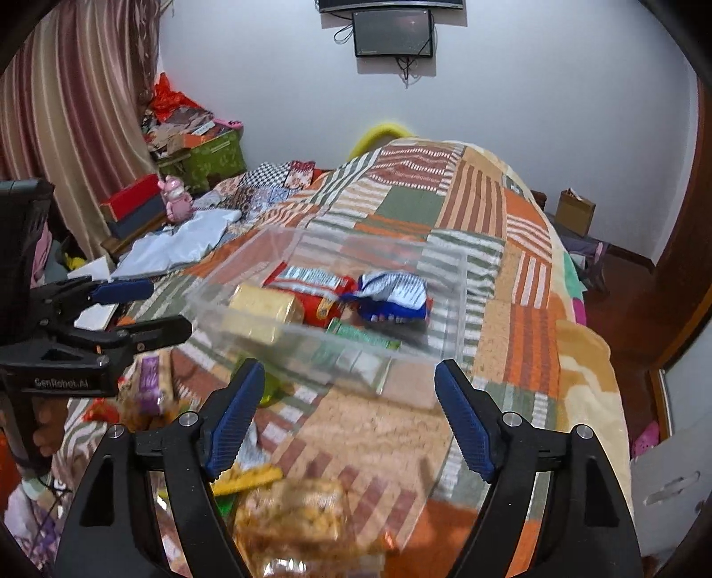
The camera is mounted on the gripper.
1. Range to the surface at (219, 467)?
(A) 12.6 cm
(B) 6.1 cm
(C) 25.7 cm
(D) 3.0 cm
B
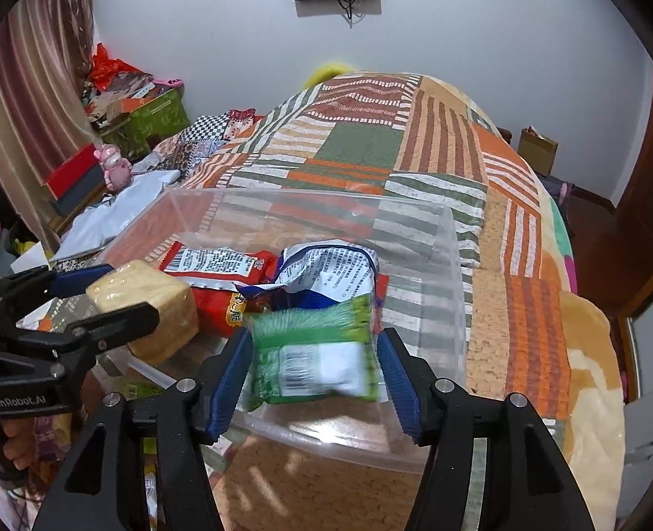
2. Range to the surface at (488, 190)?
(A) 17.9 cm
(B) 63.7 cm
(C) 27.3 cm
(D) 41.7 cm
C
